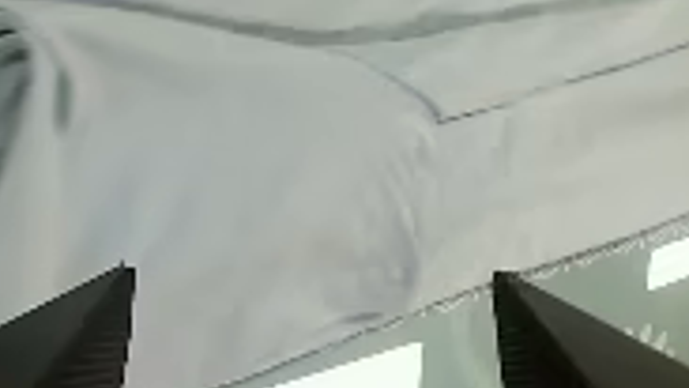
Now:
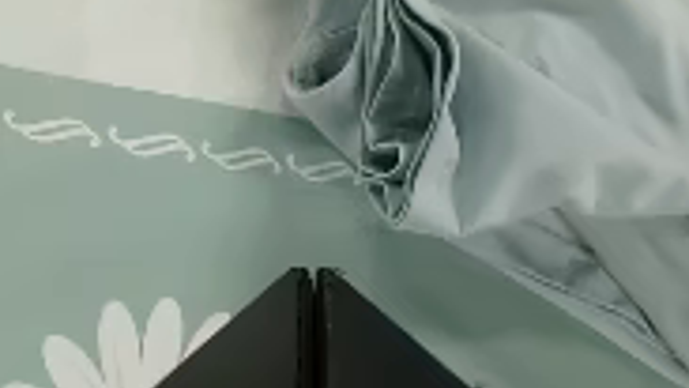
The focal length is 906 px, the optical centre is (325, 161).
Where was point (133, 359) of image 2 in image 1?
out of view
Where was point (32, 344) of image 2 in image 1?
out of view
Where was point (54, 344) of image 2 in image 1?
out of view
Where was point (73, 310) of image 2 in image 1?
out of view
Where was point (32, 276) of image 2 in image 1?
out of view
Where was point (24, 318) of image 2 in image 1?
out of view
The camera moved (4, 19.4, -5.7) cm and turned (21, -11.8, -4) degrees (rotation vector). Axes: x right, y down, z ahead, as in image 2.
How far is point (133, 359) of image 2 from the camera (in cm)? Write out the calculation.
Match in image 1: out of view, so can't triangulate
Estimated depth ~ 31.0 cm
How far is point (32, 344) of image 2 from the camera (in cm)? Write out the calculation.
Match in image 1: out of view, so can't triangulate
Estimated depth ~ 29.5 cm
